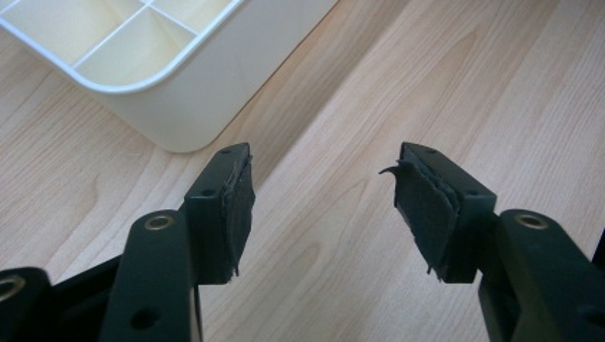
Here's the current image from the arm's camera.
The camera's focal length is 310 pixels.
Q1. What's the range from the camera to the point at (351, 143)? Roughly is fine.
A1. approx. 19 centimetres

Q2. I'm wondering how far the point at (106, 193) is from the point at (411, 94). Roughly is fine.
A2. approx. 20 centimetres

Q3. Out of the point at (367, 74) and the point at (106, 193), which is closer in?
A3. the point at (106, 193)

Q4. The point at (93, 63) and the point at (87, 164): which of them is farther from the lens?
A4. the point at (87, 164)

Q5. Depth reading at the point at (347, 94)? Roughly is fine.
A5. approx. 21 centimetres

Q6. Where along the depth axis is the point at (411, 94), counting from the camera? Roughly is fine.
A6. approx. 21 centimetres

